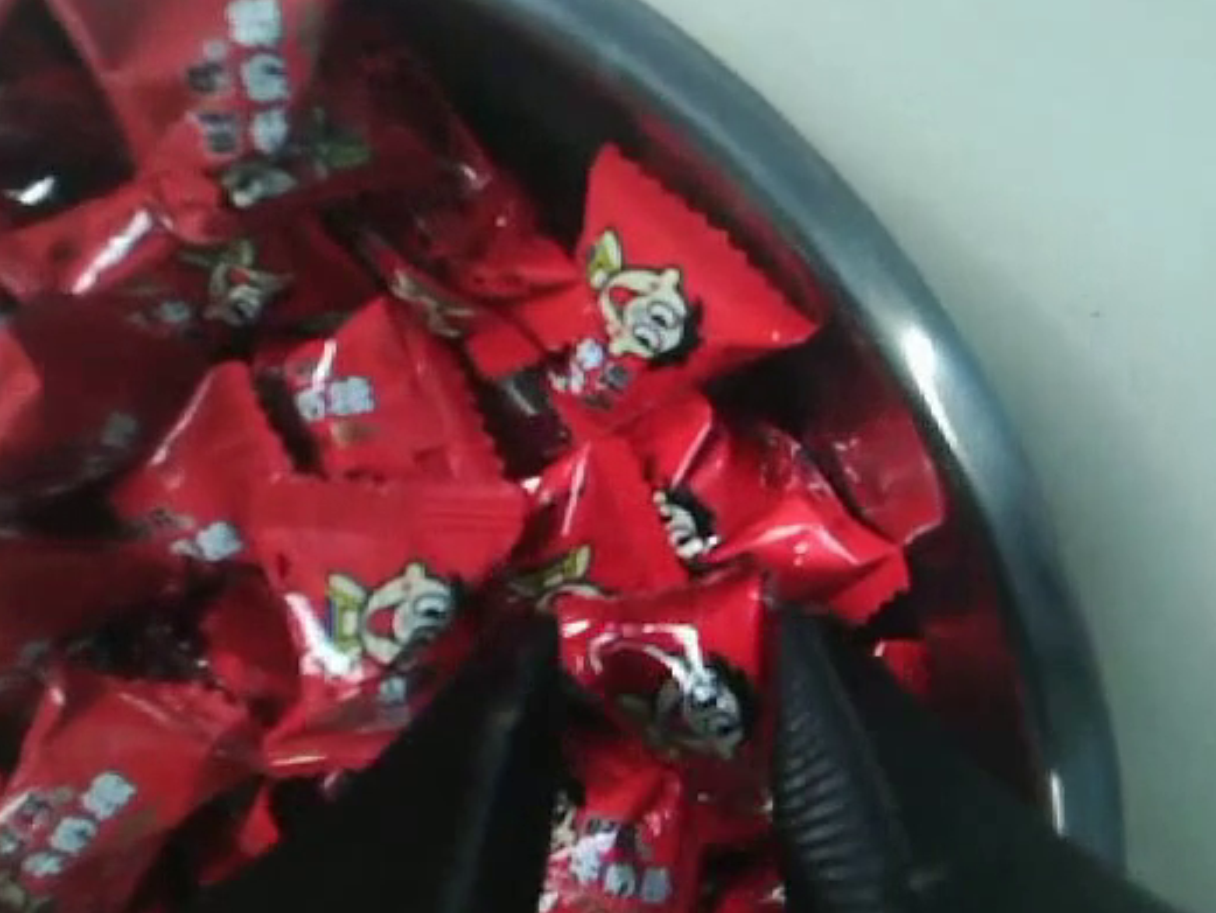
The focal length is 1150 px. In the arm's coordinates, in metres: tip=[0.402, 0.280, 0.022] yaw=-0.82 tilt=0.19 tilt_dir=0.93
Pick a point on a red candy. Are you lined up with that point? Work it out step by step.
Red candy: at (682, 302)
Where the gripper would land: (669, 677)
Offset right in the image ≈ 0.000 m
Offset up in the image ≈ 0.040 m
Image right, in the arm's axes = (cos(yaw), sin(yaw)) = (cos(-0.82), sin(-0.82)) = (0.682, -0.731)
Image up, in the arm's axes = (-sin(yaw), cos(yaw)) = (0.731, 0.682)
Move = offset right · image right + offset up · image up = 0.000 · (0.682, -0.731) + 0.040 · (0.731, 0.682) = (0.029, 0.027) m
Target = tip + move = (0.402, 0.280) + (0.029, 0.027) = (0.431, 0.307) m
Length of the move = √(0.029² + 0.027²) = 0.040 m
Lined up (within 0.02 m)? 0.040 ≥ 0.02, so no
